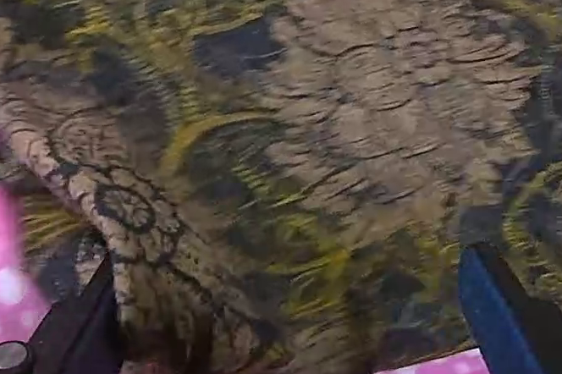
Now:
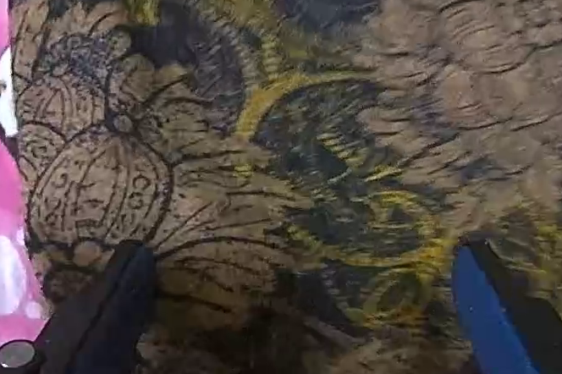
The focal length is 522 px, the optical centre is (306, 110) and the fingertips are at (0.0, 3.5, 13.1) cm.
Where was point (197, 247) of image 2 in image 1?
[134, 267]
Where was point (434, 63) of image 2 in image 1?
[331, 103]
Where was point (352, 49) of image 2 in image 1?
[259, 92]
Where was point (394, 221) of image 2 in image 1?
[296, 240]
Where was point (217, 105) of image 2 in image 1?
[144, 143]
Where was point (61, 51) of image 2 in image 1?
[3, 94]
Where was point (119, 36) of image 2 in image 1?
[56, 82]
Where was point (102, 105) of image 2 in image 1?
[43, 143]
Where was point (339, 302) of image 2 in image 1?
[257, 310]
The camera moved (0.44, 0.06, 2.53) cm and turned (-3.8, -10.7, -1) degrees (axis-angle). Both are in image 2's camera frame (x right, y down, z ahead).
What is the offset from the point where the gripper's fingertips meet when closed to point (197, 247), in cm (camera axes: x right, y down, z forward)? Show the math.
Match in image 1: (134, 267)
Lens distortion: too large to triangulate
Depth ≈ 13.2 cm
Right of the camera ≈ -2.9 cm
Down from the camera ≈ 3.6 cm
From the fingertips = (right, down, depth) - fingertips = (-2.9, 3.6, 13.2) - (0.0, 3.5, 13.1) = (-2.9, 0.1, 0.1) cm
Is that point where the fingertips would close? maybe
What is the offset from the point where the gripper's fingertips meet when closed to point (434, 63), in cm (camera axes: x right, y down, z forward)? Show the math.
Match in image 1: (331, 103)
Lens distortion: small
Corrected for the turn = (331, 103) rotated by (3.8, 10.7, 1) degrees = (431, 69)
Parallax in y = 69 - 63 = 6 px, too small to triangulate
Depth ≈ 18.8 cm
Right of the camera = (x - centre x) * depth / focal length = (434 - 306) * 18.8 / 522 = 4.6 cm
Down from the camera = (y - centre y) * depth / focal length = (63 - 110) * 18.8 / 522 = -1.7 cm
From the fingertips = (right, down, depth) - fingertips = (4.6, -1.7, 18.8) - (0.0, 3.5, 13.1) = (4.6, -5.2, 5.7) cm
Is that point where the fingertips would close? no
